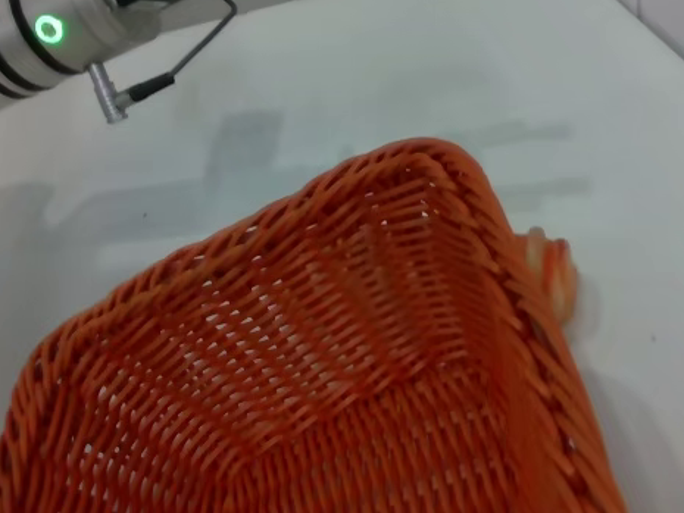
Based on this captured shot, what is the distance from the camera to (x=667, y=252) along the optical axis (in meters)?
0.451

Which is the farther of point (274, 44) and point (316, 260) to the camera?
point (274, 44)

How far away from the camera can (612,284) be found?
44.2cm

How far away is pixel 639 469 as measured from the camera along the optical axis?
14.08 inches

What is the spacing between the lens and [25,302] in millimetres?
550

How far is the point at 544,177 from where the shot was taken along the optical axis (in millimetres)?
525

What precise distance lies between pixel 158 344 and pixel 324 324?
74 mm

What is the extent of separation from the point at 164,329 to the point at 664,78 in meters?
0.378

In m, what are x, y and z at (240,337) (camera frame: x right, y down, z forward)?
(-0.045, 0.036, 0.403)

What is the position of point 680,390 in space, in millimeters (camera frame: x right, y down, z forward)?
(147, 58, 383)

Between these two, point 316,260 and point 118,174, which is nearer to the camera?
point 316,260

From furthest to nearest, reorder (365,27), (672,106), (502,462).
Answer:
(365,27)
(672,106)
(502,462)

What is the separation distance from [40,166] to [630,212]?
0.433m

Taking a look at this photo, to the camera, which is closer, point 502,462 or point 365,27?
point 502,462

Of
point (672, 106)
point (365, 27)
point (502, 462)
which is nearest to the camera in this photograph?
point (502, 462)

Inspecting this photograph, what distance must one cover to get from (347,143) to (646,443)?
12.22 inches

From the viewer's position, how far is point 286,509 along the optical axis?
1.284 ft

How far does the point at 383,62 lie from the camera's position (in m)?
0.688

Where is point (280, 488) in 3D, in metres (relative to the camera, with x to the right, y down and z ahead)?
(-0.027, 0.104, 0.403)

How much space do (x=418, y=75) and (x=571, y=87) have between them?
0.118m

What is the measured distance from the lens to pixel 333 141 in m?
0.612

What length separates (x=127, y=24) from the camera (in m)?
0.471

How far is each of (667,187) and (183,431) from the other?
292mm
